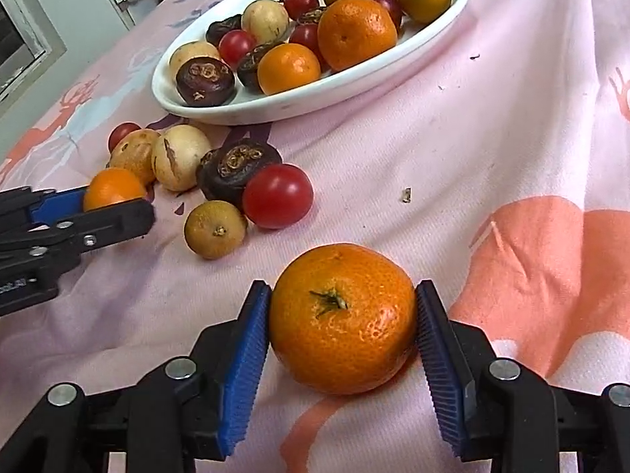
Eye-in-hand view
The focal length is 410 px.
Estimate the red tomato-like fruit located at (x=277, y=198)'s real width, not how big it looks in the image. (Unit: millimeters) Approx. 32 millimeters
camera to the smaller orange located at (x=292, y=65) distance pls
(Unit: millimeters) Approx. 226 millimeters
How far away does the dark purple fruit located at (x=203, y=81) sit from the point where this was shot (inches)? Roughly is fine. Approx. 10 inches
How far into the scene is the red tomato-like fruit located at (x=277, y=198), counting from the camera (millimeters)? Approx. 174 millimeters
